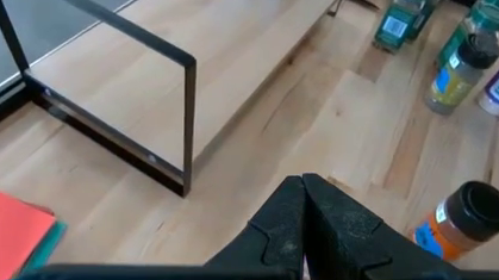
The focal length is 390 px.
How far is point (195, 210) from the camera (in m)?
0.370
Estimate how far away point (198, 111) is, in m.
0.390
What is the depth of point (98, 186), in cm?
36.8
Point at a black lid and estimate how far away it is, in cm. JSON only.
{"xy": [480, 215], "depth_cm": 29.7}
